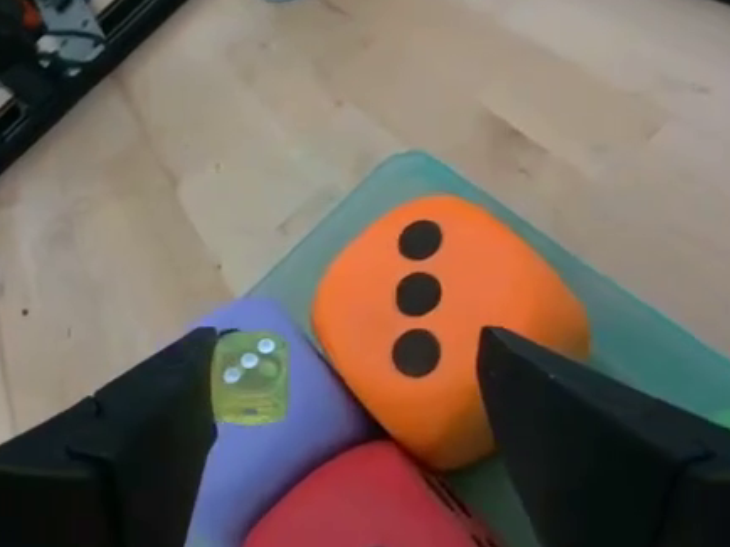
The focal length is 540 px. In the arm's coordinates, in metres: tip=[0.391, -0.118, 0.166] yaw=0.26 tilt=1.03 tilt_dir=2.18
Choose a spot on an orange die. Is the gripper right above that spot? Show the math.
Orange die: pixel (448, 334)
Where the gripper would land: (471, 456)
Offset right in the image ≈ 0.005 m, after correcting for the viewing angle (in raw pixels, the point is left of the landing spot)
Offset up in the image ≈ 0.033 m
Image right, in the arm's axes = (cos(yaw), sin(yaw)) = (cos(0.26), sin(0.26)) = (0.966, 0.257)
Image up, in the arm's axes = (-sin(yaw), cos(yaw)) = (-0.257, 0.966)
Move = offset right × image right + offset up × image up = 0.005 × (0.966, 0.257) + 0.033 × (-0.257, 0.966) = (-0.004, 0.033) m
Goal = tip + move = (0.391, -0.118) + (-0.004, 0.033) = (0.387, -0.085) m
Length of the move = √((-0.004)² + 0.033²) = 0.033 m
Lined up (within 0.02 m)? 0.033 ≥ 0.02, so no
